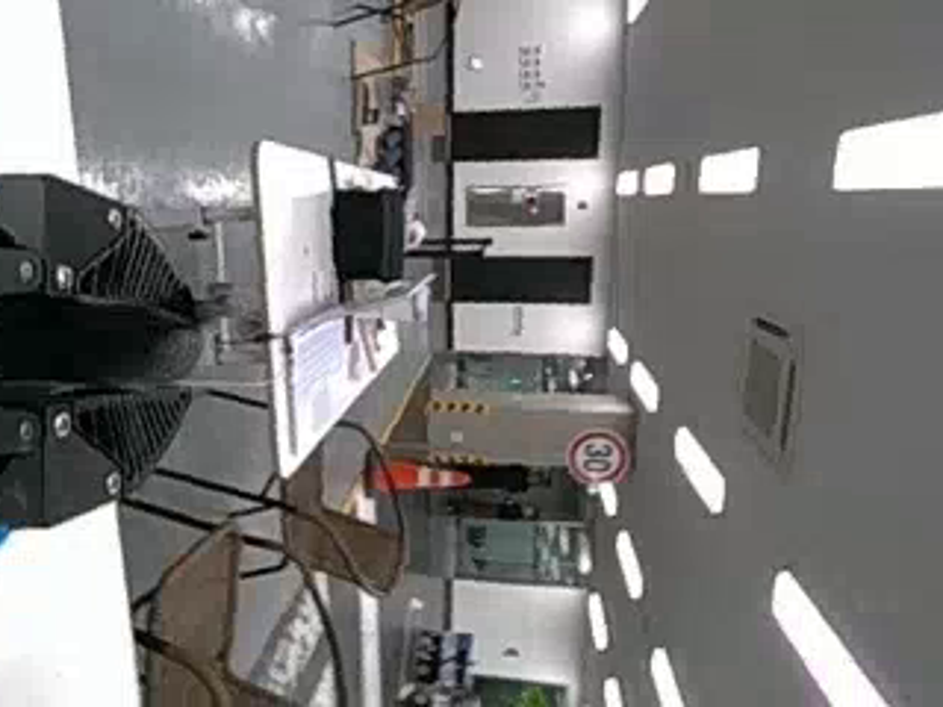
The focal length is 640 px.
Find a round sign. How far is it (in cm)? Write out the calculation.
Location: (596, 458)
Edge pixels: (567, 458), (629, 458)
Size in the image = 629 − 567 = 62 px
Real size ≈ 48.7 cm
Distance from the camera = focal length × real size / size in the image = 640 × 48.7 / 62 = 502.7 cm
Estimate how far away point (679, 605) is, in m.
5.607
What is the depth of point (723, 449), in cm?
464.2
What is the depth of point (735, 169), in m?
4.484
